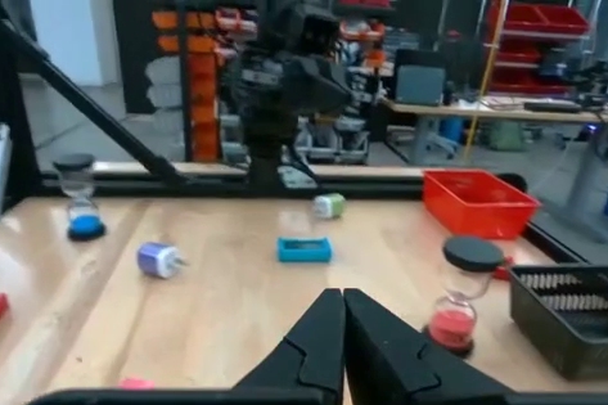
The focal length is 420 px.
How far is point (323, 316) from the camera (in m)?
0.09
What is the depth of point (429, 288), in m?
0.45
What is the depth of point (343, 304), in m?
0.09
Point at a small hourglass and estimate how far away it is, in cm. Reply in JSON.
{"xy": [73, 165], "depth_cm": 47.5}
